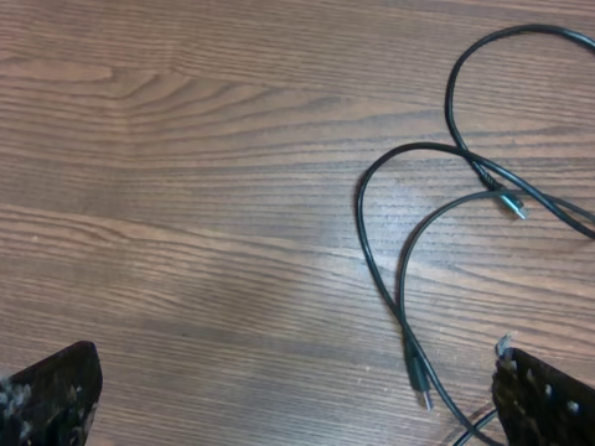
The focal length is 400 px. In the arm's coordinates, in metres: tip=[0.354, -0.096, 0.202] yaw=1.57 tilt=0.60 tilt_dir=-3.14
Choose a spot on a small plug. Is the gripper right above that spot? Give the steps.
Small plug: at (418, 379)
Spot straight below the gripper: (300, 308)
Offset right in the picture ≈ 0.086 m
Offset up in the picture ≈ -0.050 m
Picture right, in the arm's axes = (cos(yaw), sin(yaw)) = (cos(1.57), sin(1.57)) = (0.001, 1.000)
Picture up, in the arm's axes = (-sin(yaw), cos(yaw)) = (-1.000, 0.001)
Move = offset right * picture right + offset up * picture up = 0.086 * (0.001, 1.000) + (-0.050) * (-1.000, 0.001) = (0.050, 0.086) m
New position = tip + move = (0.354, -0.096) + (0.050, 0.086) = (0.404, -0.010) m
Length of the move = sqrt(0.050^2 + 0.086^2) = 0.099 m
Lined up (within 0.02 m)? 0.099 >= 0.02, so no
